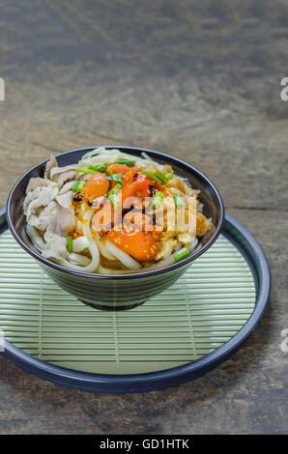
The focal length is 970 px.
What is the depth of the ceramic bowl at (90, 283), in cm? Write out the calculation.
Endpoints: (6, 222), (224, 222)
True size ≈ 17.9 cm
Size in the image = 224 − 6 = 218 px
Depth = focal length × true size ÷ size in the image = 970 × 17.9 ÷ 218 = 79.6 cm
